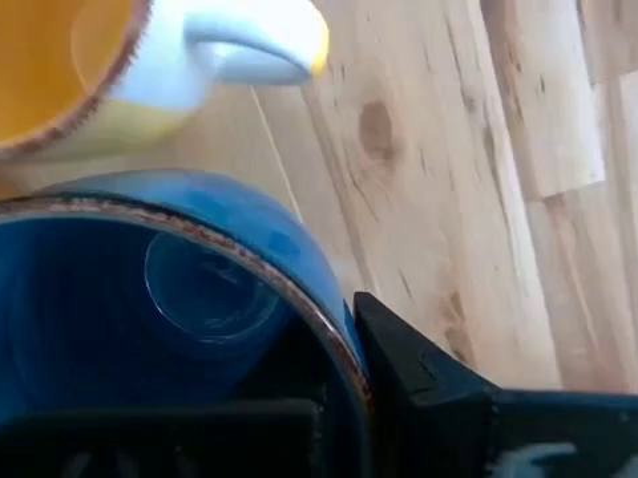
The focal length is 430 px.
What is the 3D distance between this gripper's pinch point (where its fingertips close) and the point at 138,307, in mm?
68

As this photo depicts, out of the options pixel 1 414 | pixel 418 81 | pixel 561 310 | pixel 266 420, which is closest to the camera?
pixel 266 420

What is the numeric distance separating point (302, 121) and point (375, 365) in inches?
6.85

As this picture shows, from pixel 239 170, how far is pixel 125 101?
5.56 inches

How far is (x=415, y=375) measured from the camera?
0.066m

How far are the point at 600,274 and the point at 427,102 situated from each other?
0.439ft

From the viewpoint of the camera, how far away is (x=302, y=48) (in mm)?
104

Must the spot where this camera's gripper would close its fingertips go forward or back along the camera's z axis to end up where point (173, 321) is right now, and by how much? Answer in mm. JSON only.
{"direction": "forward", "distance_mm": 33}

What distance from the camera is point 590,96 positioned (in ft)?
0.738

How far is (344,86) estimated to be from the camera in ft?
0.732

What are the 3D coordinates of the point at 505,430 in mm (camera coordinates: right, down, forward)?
(16, 17, 38)

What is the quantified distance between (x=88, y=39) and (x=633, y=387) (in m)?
0.328

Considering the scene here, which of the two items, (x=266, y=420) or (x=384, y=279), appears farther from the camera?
(x=384, y=279)

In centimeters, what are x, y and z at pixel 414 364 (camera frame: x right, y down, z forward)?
(1.5, 2.0, 7.0)

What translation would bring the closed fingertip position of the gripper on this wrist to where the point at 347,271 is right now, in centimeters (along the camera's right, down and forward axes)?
(1.0, -0.1, 13.1)

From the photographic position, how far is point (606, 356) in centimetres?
25.0

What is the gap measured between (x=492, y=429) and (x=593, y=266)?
0.242 metres

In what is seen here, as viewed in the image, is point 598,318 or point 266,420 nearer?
point 266,420

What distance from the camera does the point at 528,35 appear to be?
0.720 feet

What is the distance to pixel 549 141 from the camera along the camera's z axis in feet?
0.751

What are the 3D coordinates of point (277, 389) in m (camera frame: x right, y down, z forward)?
(-0.006, 0.021, 0.061)

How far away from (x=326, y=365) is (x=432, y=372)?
0.054 ft

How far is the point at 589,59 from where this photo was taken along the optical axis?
222mm

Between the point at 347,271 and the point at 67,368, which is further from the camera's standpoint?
the point at 347,271

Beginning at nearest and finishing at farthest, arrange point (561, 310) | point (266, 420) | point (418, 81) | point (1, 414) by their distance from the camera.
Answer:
1. point (266, 420)
2. point (1, 414)
3. point (418, 81)
4. point (561, 310)

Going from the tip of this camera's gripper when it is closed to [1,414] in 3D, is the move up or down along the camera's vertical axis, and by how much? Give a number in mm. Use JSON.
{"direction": "down", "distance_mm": 22}

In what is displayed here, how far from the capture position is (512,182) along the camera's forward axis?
233mm
